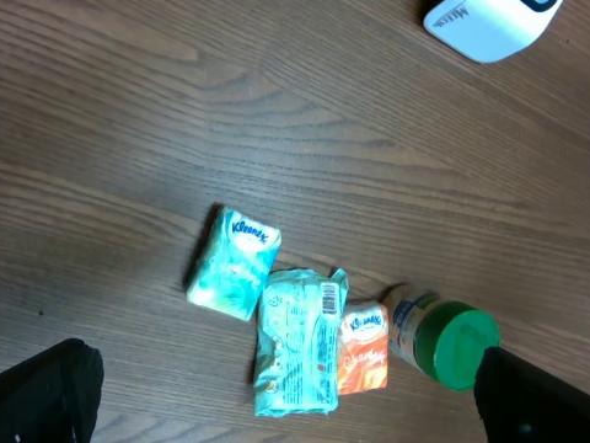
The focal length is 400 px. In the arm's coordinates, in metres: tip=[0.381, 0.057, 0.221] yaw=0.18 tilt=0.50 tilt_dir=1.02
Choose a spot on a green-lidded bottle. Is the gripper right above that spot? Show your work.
Green-lidded bottle: at (443, 331)
Going straight down, the gripper lands at: (180, 238)
Error right in the picture ≈ 0.183 m
Error up in the picture ≈ -0.066 m
Picture right, in the arm's axes = (cos(yaw), sin(yaw)) = (cos(0.18), sin(0.18)) = (0.984, 0.179)
Picture up, in the arm's axes = (-sin(yaw), cos(yaw)) = (-0.179, 0.984)
Move = error right × picture right + error up × picture up = 0.183 × (0.984, 0.179) + (-0.066) × (-0.179, 0.984) = (0.192, -0.032) m
Target = tip + move = (0.381, 0.057) + (0.192, -0.032) = (0.573, 0.025) m
Distance to move = √(0.192² + (-0.032)²) = 0.195 m
Lined up (within 0.02 m)? 0.195 ≥ 0.02, so no
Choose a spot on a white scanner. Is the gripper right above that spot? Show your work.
White scanner: at (488, 28)
Going straight down, the gripper lands at: (180, 238)
Error right in the picture ≈ 0.248 m
Error up in the picture ≈ 0.175 m
Picture right, in the arm's axes = (cos(yaw), sin(yaw)) = (cos(0.18), sin(0.18)) = (0.984, 0.179)
Picture up, in the arm's axes = (-sin(yaw), cos(yaw)) = (-0.179, 0.984)
Move = error right × picture right + error up × picture up = 0.248 × (0.984, 0.179) + 0.175 × (-0.179, 0.984) = (0.213, 0.217) m
Target = tip + move = (0.381, 0.057) + (0.213, 0.217) = (0.594, 0.274) m
Distance to move = √(0.213² + 0.217²) = 0.304 m
Lined up (within 0.02 m)? 0.304 ≥ 0.02, so no
